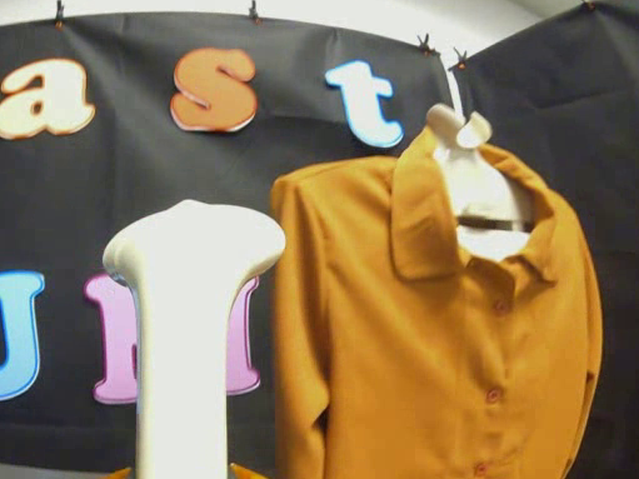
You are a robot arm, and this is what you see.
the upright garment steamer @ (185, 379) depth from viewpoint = 4.6 in
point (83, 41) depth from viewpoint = 31.0 in
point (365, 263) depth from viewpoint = 14.0 in
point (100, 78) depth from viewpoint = 31.2 in
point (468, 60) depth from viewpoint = 48.5 in
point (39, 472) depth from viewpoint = 14.0 in
